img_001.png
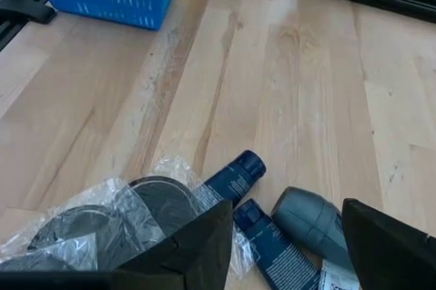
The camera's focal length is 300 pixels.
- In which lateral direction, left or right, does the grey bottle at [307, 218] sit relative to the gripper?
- Right.
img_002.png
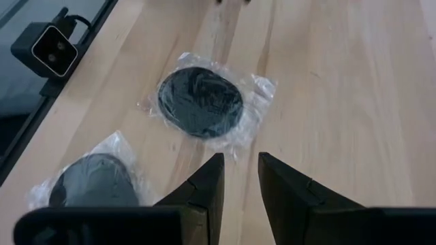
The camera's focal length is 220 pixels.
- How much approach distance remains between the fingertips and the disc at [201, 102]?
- Roughly 13.5cm.
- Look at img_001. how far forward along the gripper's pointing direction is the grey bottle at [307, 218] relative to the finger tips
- Roughly 10.5cm.
